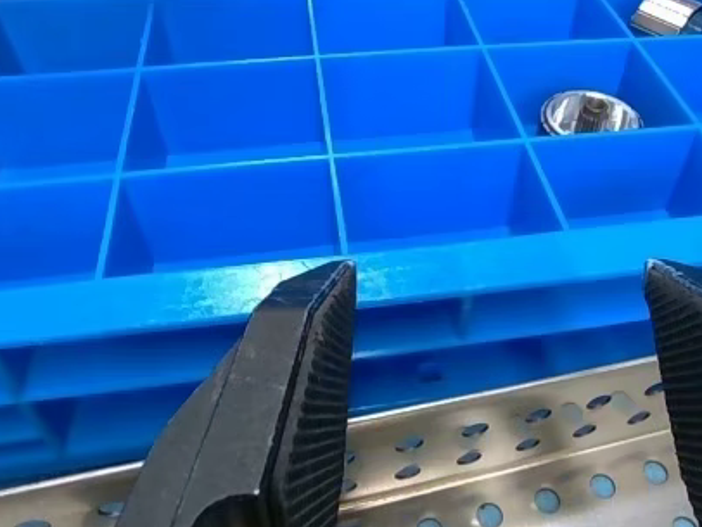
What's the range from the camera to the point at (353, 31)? 240 mm
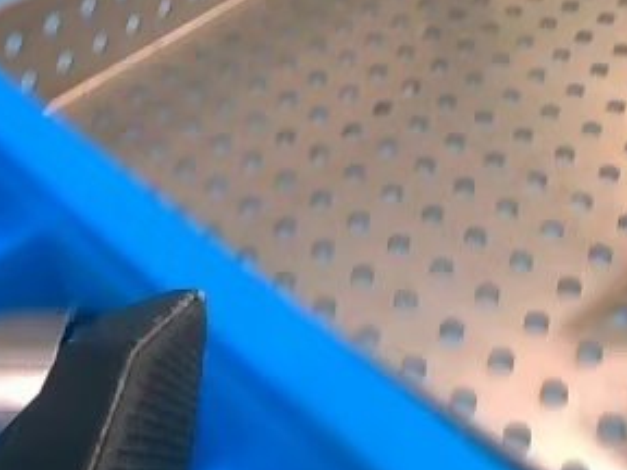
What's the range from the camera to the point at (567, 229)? 236 mm
